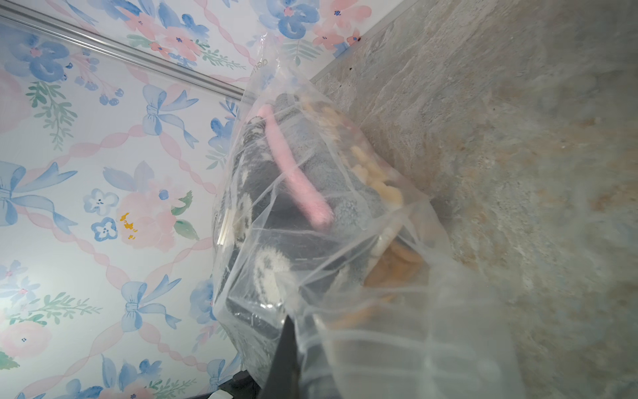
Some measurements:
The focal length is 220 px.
* **the spot at pixel x=568, y=106 depth estimate:** 195 millimeters
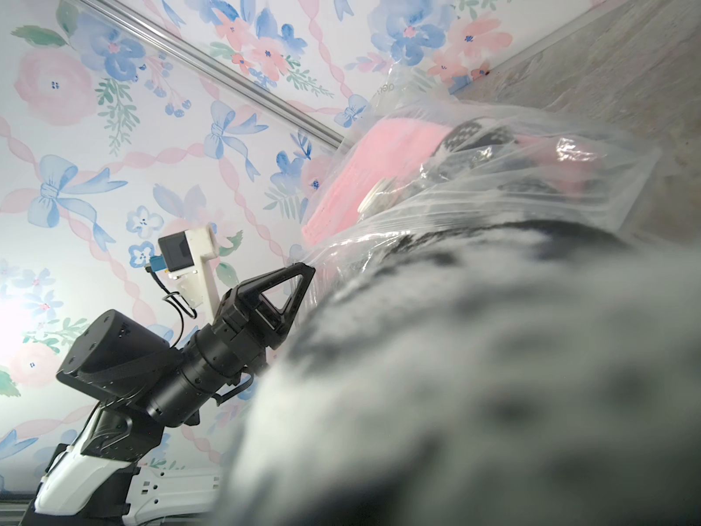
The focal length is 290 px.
* **the spot at pixel x=83, y=276 depth estimate:** 592 millimeters
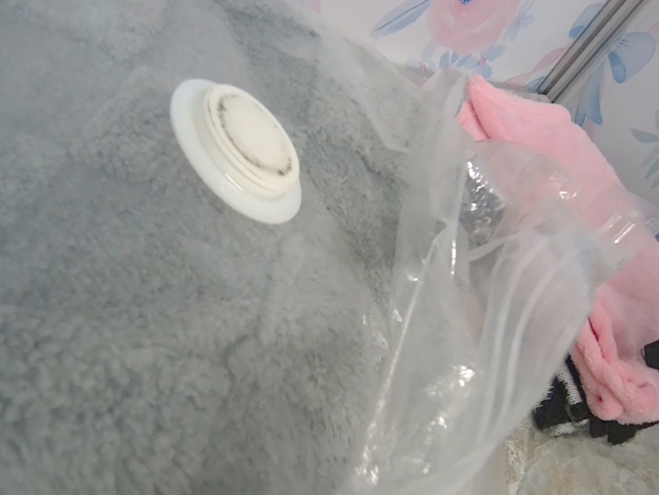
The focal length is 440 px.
* **the spot at pixel x=644, y=350 depth estimate:** 352 millimeters
